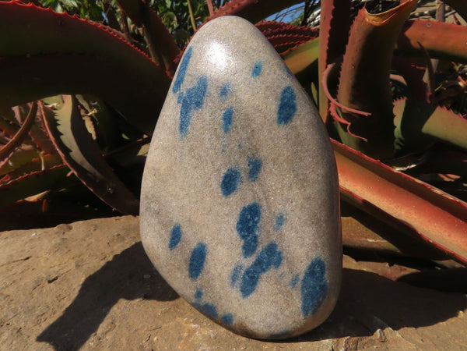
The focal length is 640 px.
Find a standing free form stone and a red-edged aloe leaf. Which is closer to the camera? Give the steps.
Standing free form stone: pixel (243, 189), depth: about 38.5 cm
Red-edged aloe leaf: pixel (86, 157), depth: about 51.1 cm
Compare the depths: 38.5 < 51.1
Closer to the camera: standing free form stone
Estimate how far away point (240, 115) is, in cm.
38.3
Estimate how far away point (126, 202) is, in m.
0.519
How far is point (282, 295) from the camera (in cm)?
38.2
